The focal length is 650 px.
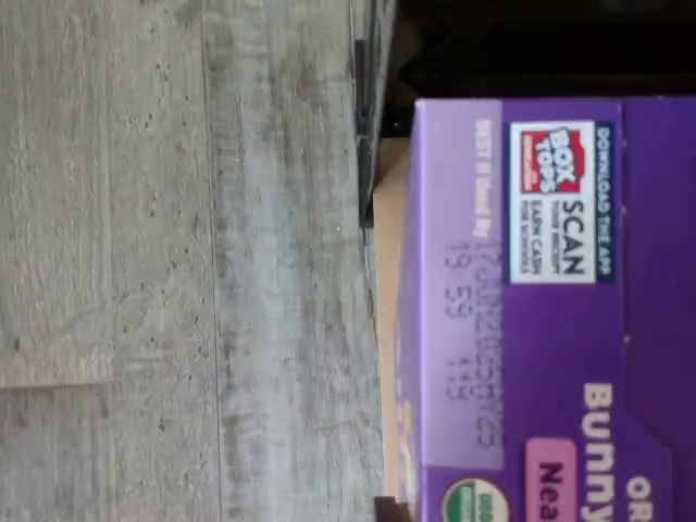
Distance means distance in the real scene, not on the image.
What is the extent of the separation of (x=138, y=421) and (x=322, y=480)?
10.7 cm

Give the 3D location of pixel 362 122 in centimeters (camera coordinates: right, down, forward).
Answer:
(0.3, -8.4, 36.4)

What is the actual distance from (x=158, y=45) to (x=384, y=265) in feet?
0.647

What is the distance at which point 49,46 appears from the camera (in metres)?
0.380

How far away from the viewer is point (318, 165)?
380 millimetres

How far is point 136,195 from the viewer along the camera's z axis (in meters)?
0.375

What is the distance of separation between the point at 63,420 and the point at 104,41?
216 millimetres

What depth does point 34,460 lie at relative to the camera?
0.362 meters

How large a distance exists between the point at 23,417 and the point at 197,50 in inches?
8.98

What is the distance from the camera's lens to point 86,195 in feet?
1.229

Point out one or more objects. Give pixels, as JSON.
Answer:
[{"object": "purple box", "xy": [544, 315]}]

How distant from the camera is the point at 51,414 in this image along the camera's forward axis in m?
0.365

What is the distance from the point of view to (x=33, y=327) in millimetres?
368

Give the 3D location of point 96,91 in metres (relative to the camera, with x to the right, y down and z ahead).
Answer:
(-0.150, -0.104, 0.379)

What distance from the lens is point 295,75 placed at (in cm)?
38.3
